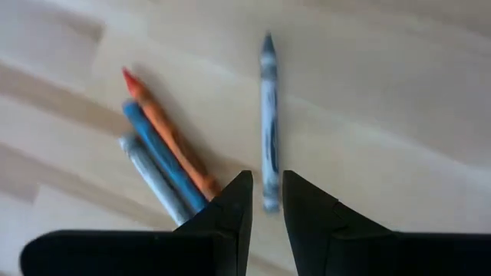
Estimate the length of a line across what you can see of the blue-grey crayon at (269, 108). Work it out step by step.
Actual size: about 9.5 cm
Opposite edges: (268, 33), (271, 211)
Size in the image = sqrt((271 - 268)^2 + (211 - 33)^2) = 178 px
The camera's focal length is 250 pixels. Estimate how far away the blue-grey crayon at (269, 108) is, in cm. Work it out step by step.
Depth = focal length * actual size / size in the image = 250 * 9.5 / 178 = 13.3 cm
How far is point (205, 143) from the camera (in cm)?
13.6
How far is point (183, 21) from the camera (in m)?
0.14
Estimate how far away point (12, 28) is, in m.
0.14
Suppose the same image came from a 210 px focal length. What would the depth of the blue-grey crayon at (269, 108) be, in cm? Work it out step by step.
Depth = focal length * actual size / size in the image = 210 * 9.5 / 178 = 11.2 cm
